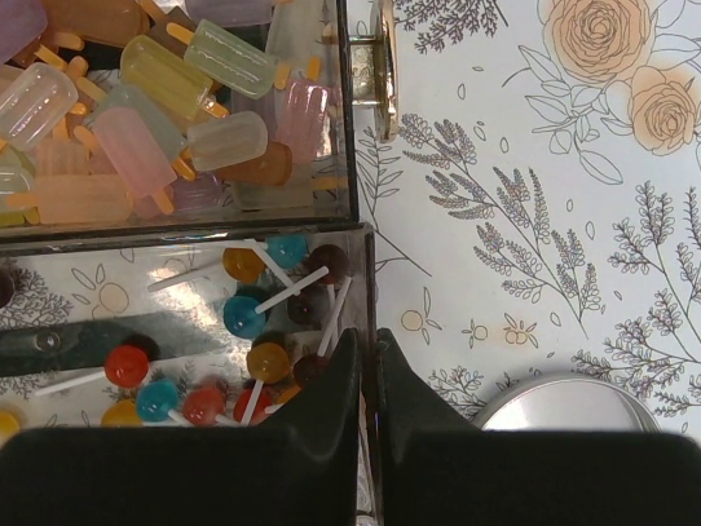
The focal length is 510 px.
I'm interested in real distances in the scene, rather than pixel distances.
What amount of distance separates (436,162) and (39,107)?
0.417 ft

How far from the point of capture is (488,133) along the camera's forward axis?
0.183m

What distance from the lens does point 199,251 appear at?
18.2 centimetres

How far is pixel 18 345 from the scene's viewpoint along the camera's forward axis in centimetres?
18.4

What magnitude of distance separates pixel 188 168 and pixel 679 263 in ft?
0.611

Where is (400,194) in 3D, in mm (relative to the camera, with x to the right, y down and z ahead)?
(18, -25, 185)

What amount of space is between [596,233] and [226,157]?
13.8cm

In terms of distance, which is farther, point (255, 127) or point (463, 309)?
point (463, 309)

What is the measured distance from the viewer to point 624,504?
0.030 m

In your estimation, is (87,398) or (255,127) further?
(87,398)

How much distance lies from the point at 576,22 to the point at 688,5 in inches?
1.71

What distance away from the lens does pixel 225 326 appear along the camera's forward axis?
177 millimetres

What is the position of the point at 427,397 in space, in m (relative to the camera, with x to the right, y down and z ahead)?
(0.014, 0.025, 0.092)

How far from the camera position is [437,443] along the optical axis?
3.3 cm

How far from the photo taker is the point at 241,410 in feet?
0.615

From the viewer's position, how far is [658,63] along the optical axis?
0.183 metres

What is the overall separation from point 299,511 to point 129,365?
156mm

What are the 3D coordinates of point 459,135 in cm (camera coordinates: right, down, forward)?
(4.0, -4.6, 18.3)

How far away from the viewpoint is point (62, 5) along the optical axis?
15.4cm

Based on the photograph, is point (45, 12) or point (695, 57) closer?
point (45, 12)

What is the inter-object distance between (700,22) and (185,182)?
19.2 centimetres
